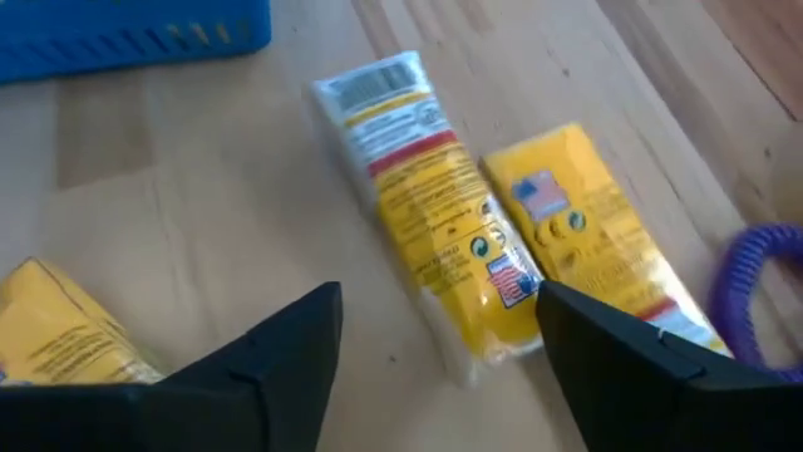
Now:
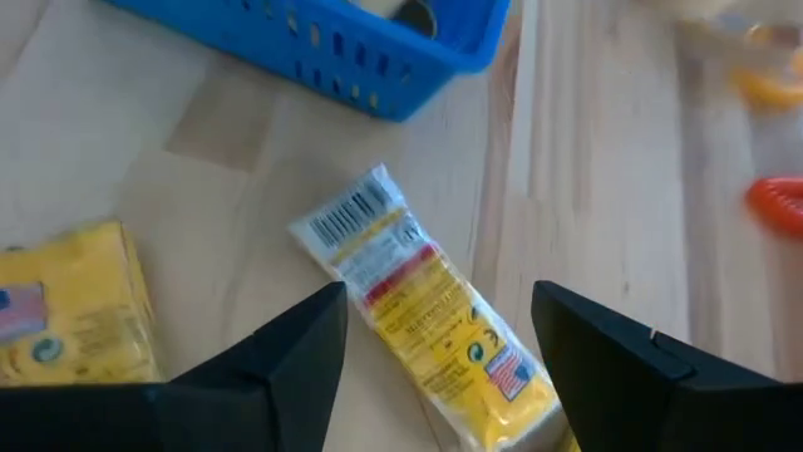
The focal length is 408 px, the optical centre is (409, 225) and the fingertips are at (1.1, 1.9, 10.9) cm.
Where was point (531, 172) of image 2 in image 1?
[415, 20]
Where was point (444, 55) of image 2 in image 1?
out of view
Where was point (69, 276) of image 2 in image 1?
[7, 322]
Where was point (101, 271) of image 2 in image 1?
[39, 306]
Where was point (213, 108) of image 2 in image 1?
[85, 130]
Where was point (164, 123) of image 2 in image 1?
[44, 167]
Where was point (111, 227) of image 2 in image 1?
[29, 267]
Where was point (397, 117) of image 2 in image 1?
[259, 41]
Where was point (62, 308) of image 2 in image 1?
[14, 355]
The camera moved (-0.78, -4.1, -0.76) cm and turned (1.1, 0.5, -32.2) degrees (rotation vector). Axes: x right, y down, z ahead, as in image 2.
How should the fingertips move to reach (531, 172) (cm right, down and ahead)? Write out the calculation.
In image 1: (415, 20)
Lens distortion: small
Corrected for the turn = (415, 20) rotated by (-1.1, -0.5, 32.2) degrees = (517, 63)
Shift in y = 63 - 172 = -109 px
Pixels from centre = 63 - 225 = -162 px
Depth = (focal length · move down - pixels from centre · move ahead) / shift = (408 · (-4.1) - (-162) · (-0.76)) / (-109) = (-1672.8 - 123.12) / (-109) = -1795.92 / (-109) = 16.5 cm
Right of the camera = (x - centre x) · depth / focal length = (531 - 409) · 16.5 / 408 = 4.9 cm
Down from the camera = (y - centre y) · depth / focal length = (172 - 225) · 16.5 / 408 = -2.1 cm
From the fingertips = (right, down, depth) - fingertips = (4.9, -2.1, 16.5) - (1.1, 1.9, 10.9) = (3.8, -4.0, 5.6) cm
Between the fingers? no
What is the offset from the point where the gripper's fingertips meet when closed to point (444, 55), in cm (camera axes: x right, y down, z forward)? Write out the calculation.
In image 1: out of view, so can't triangulate
Estimated depth ≈ 10.1 cm
Right of the camera = (x - centre x) · depth / focal length = (444 - 409) · 10.1 / 408 = 0.9 cm
Down from the camera = (y - centre y) · depth / focal length = (55 - 225) · 10.1 / 408 = -4.2 cm
From the fingertips = (right, down, depth) - fingertips = (0.9, -4.2, 10.1) - (1.1, 1.9, 10.9) = (-0.2, -6.1, -0.8) cm
Between the fingers? no
